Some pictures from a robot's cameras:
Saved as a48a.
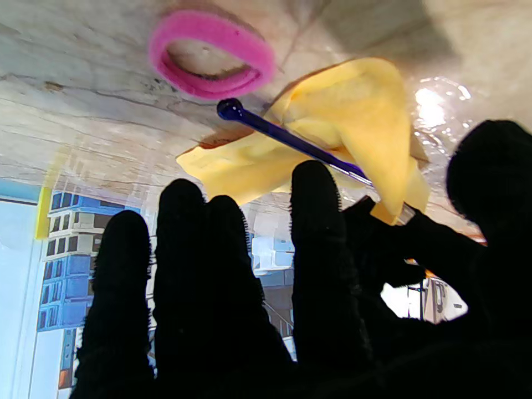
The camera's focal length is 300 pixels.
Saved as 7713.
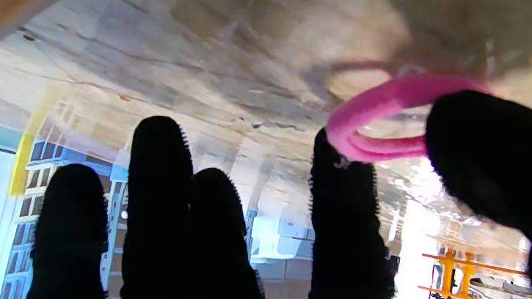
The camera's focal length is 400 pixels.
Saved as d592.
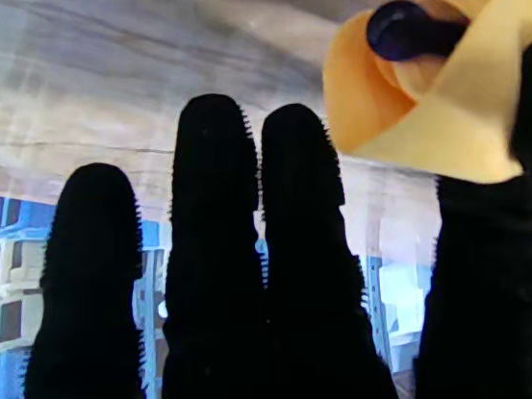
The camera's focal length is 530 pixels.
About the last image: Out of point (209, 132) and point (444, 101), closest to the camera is point (444, 101).
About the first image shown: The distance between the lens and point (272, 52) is 0.098 m.
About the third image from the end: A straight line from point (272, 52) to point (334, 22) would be 0.021 m long.
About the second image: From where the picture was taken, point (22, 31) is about 0.122 m away.
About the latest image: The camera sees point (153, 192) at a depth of 0.274 m.
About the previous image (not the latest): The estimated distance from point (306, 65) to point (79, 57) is 0.082 m.
